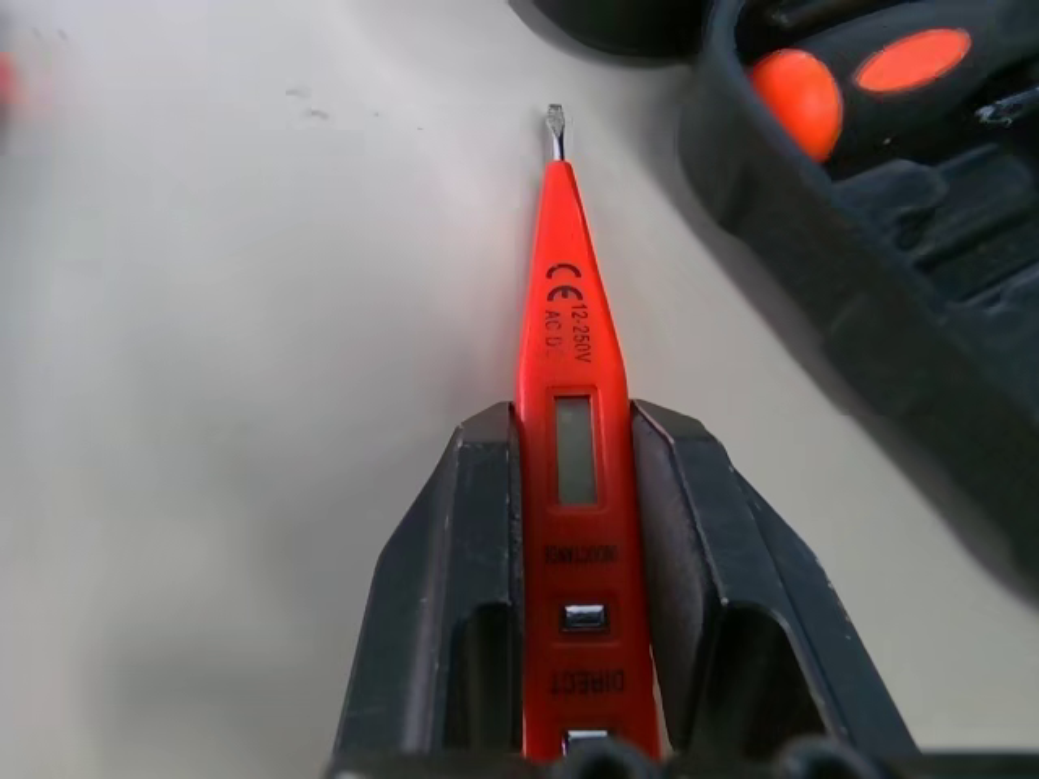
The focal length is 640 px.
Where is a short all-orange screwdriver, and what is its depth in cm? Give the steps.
Pixel: (562, 309)
Opposite edges: (580, 198), (592, 730)
Span in pixels = √((592 - 580)² + (730 - 198)²) = 532 px
True span ≈ 8.1 cm
Distance = focal length × true span / span in pixels = 640 × 8.1 / 532 = 9.7 cm
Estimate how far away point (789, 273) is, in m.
0.106
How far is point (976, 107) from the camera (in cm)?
11.9
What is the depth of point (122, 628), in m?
0.091
